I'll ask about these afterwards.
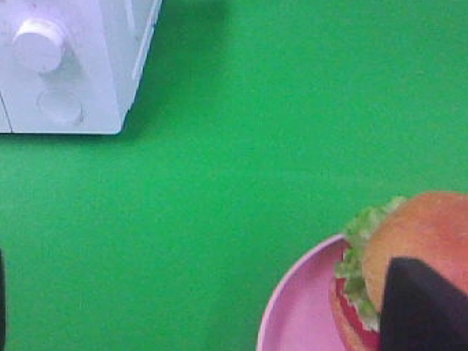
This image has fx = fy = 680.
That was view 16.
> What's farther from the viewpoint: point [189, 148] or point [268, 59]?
point [268, 59]
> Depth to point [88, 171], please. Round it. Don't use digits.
fifty-four centimetres
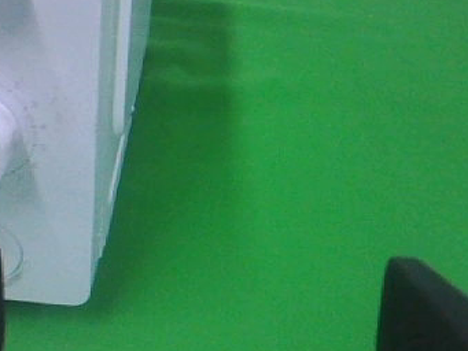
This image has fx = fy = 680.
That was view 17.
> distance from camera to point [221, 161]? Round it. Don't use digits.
forty-four centimetres
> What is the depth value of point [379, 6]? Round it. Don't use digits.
seventy centimetres
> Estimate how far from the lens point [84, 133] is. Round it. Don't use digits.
twenty-five centimetres
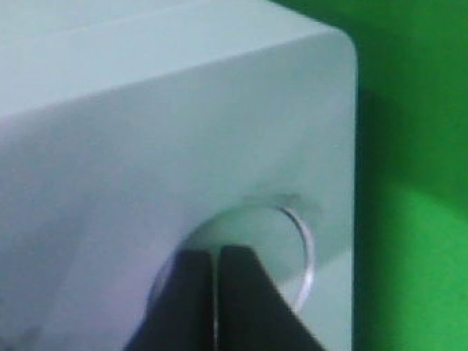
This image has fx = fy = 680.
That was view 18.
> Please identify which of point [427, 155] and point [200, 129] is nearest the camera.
point [200, 129]
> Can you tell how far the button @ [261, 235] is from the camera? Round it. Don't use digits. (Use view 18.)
twelve centimetres
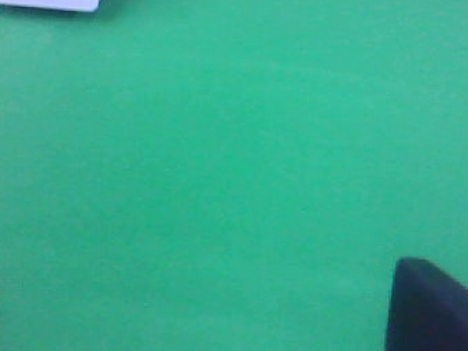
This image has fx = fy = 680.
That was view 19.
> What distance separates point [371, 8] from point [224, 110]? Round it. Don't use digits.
sixteen centimetres
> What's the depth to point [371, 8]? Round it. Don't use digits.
fifty-four centimetres
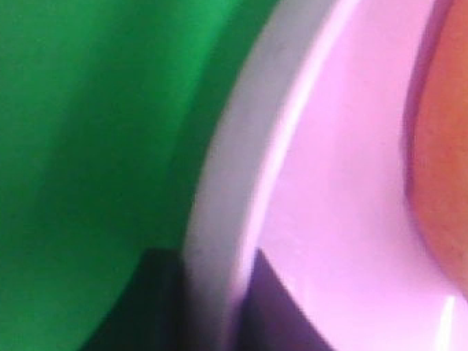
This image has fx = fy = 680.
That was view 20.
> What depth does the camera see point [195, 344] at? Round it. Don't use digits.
ten centimetres
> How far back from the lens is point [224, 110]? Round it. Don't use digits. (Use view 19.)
forty-seven centimetres
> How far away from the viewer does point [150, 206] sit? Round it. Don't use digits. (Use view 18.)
eleven centimetres
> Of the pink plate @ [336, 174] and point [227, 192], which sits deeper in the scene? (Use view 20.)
the pink plate @ [336, 174]
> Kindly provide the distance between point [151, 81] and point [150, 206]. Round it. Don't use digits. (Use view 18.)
two centimetres
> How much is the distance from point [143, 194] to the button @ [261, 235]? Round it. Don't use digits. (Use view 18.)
three centimetres
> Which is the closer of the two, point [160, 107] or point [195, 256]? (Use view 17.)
point [195, 256]
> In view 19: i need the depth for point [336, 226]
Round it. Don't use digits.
forty-two centimetres
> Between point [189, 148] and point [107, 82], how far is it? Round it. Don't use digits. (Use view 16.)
nine centimetres
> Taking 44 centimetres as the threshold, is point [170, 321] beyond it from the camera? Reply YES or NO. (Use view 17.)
NO
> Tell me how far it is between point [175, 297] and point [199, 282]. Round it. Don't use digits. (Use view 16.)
two centimetres
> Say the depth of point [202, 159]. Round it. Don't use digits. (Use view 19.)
forty-four centimetres
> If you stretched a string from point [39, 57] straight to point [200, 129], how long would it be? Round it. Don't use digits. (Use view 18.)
three centimetres
